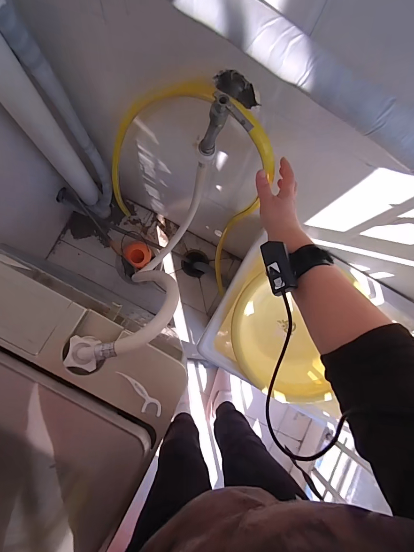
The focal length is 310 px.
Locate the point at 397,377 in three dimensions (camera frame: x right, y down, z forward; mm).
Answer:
(171, 91, 275)

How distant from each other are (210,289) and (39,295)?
0.99m

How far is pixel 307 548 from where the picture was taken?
0.21m

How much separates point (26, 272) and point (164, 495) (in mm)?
636

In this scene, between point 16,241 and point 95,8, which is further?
point 16,241

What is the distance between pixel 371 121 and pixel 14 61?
609 mm

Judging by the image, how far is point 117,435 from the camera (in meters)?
0.36

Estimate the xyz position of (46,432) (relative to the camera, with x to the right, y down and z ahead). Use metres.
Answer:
(-0.180, 0.175, 0.342)

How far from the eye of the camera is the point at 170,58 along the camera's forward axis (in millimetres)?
500

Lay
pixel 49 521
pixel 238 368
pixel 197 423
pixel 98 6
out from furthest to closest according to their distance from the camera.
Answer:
pixel 197 423
pixel 238 368
pixel 98 6
pixel 49 521

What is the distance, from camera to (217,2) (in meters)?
0.29

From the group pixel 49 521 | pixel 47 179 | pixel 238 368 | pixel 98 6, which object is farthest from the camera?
pixel 47 179

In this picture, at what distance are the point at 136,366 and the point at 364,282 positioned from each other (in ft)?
2.29

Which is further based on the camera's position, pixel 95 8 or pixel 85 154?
pixel 85 154

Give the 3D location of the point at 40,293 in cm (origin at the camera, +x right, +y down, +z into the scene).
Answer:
(-20.4, 2.1, 37.4)

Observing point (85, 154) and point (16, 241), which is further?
point (16, 241)

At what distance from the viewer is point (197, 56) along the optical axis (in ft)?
1.54

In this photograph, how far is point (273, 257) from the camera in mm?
404

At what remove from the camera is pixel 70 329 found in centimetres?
37.7

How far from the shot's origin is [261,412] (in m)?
1.30

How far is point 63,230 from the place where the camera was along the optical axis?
1279mm

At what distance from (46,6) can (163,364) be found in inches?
24.82

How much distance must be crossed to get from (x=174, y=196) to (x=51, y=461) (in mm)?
868
